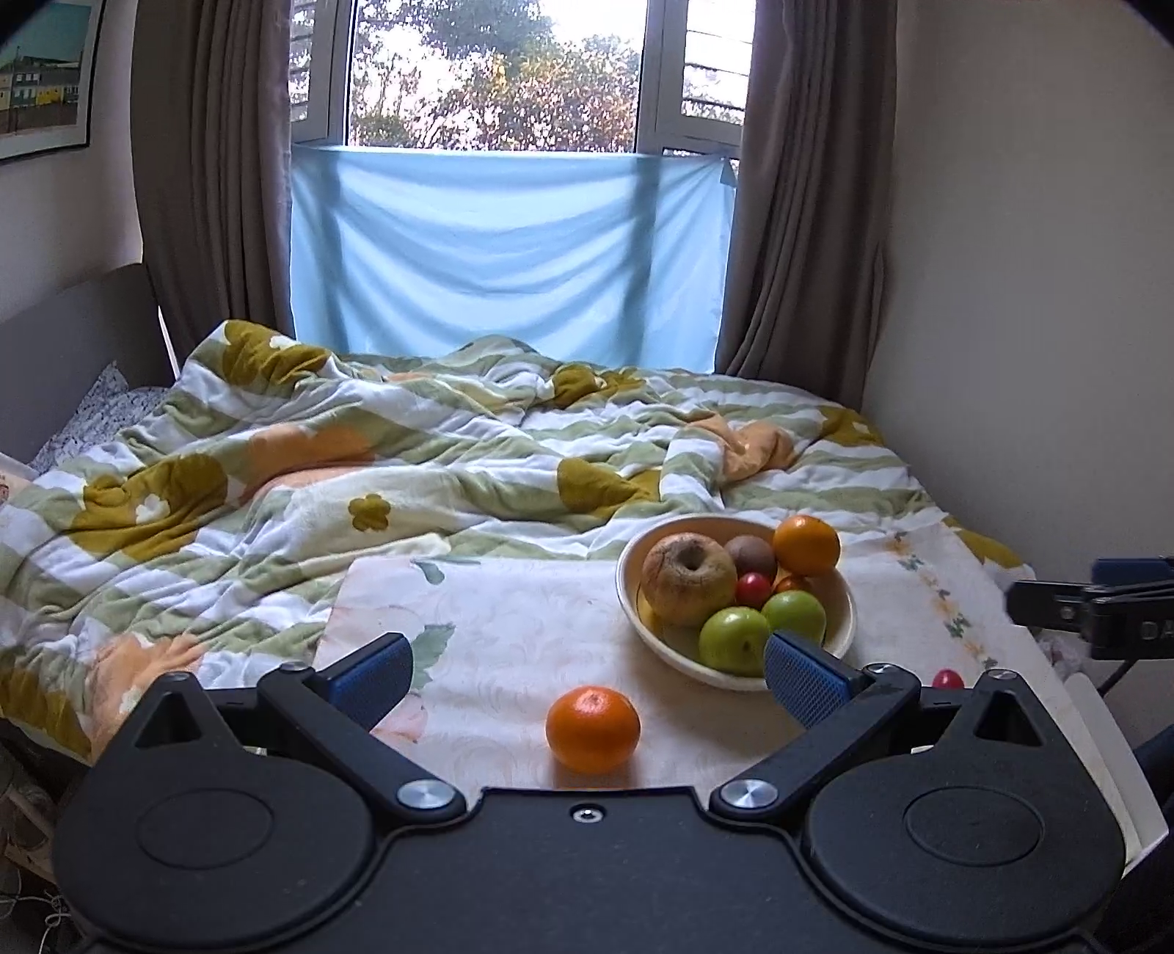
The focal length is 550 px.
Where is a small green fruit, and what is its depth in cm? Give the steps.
Location: (731, 643)
Endpoints: (727, 673), (740, 607)
Apparent size = √((740 - 727)² + (673 - 607)²) = 67 px
Physical size ≈ 4.5 cm
Distance = focal length × physical size / apparent size = 550 × 4.5 / 67 = 36.9 cm
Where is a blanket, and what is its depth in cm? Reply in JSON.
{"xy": [197, 541], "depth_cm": 72.4}
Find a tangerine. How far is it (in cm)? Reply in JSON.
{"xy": [593, 723], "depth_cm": 29.6}
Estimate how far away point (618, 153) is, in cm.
129.5
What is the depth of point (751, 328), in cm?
143.3
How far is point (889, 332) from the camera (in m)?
1.263
